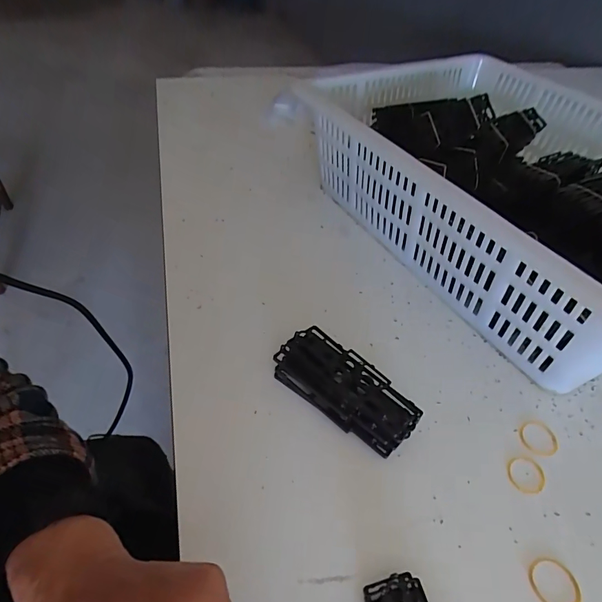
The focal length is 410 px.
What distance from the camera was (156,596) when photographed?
0.196 metres

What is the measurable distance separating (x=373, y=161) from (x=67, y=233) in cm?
172.7

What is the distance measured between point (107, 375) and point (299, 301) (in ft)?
3.753

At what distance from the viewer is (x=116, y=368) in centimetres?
142.7

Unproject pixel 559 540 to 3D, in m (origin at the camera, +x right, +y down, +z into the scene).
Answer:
(0.189, 0.175, 0.299)

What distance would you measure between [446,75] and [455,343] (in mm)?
493

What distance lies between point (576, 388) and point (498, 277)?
0.135m

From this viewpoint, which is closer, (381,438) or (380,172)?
(381,438)

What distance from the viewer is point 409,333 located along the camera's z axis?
43.0 cm

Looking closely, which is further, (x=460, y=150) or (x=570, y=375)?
(x=460, y=150)

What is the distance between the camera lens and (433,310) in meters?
0.449

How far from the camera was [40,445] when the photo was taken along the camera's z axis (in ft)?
0.911

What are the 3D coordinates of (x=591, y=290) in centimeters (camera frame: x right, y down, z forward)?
(20.7, -0.8, 29.2)

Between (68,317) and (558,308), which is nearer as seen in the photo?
(558,308)

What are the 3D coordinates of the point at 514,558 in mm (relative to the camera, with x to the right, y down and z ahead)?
(151, 183, 291)

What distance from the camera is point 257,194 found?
2.612 ft

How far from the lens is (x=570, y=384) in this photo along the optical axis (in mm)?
374

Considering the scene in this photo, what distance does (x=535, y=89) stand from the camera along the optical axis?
25.08 inches

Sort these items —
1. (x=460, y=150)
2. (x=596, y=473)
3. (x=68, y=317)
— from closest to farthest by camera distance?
(x=596, y=473) → (x=460, y=150) → (x=68, y=317)

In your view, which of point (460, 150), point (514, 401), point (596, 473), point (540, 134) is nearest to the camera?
point (596, 473)

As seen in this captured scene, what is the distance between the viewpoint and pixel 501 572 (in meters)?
0.284

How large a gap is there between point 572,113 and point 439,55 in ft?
0.750

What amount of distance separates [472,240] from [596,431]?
202 millimetres
